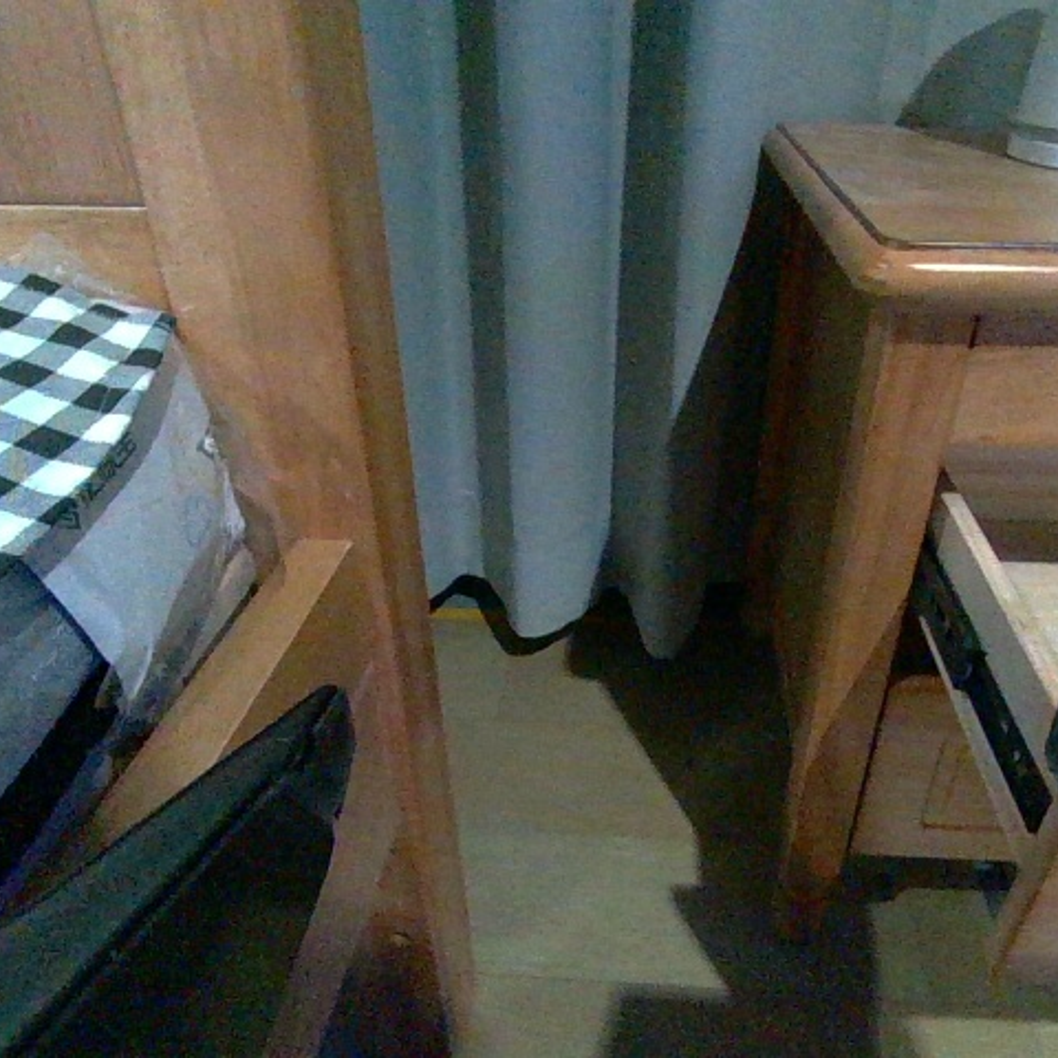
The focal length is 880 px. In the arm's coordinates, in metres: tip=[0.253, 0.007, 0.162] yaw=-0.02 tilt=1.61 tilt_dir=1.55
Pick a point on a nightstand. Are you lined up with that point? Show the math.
Nightstand: at (884, 441)
Spot straight below the gripper: below the image
Gap right in the image ≈ 0.119 m
Gap up in the image ≈ 0.302 m
Image right, in the arm's axes = (cos(yaw), sin(yaw)) = (cos(-0.02), sin(-0.02)) = (1.000, -0.020)
Image up, in the arm's axes = (-sin(yaw), cos(yaw)) = (0.020, 1.000)
Move = gap right × image right + gap up × image up = 0.119 × (1.000, -0.020) + 0.302 × (0.020, 1.000) = (0.125, 0.300) m
New position = tip + move = (0.253, 0.007) + (0.125, 0.300) = (0.378, 0.307) m
Distance to move = √(0.125² + 0.300²) = 0.325 m
Lined up (within 0.02 m)? 0.325 ≥ 0.02, so no
